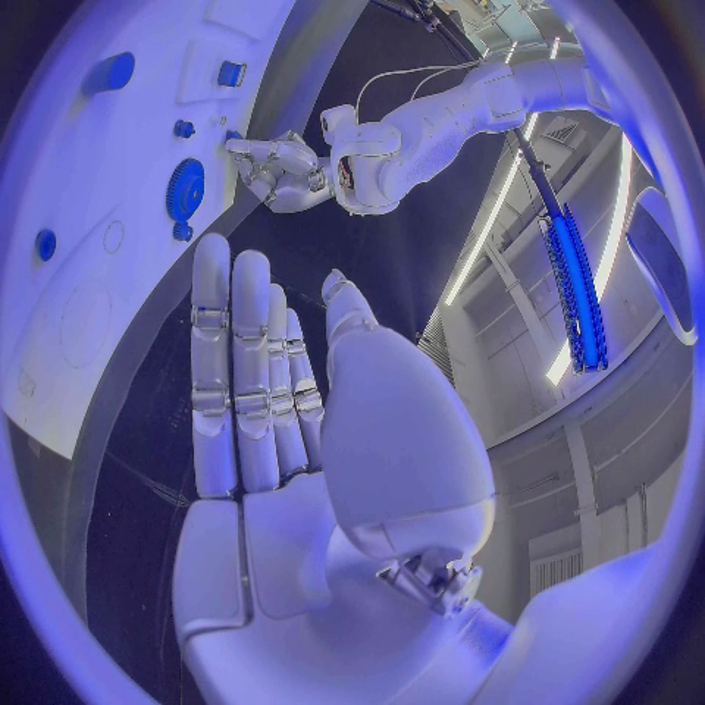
what depth is point [516, 241] at
Reply in plain English.
Answer:
From the lens, point [516, 241] is about 7.2ft away.
what depth is point [428, 297] at
Reply in plain English.
Answer:
From the lens, point [428, 297] is about 4.3ft away.
what depth is point [457, 354] at
Reply in plain English.
Answer:
From the lens, point [457, 354] is about 6.8ft away.
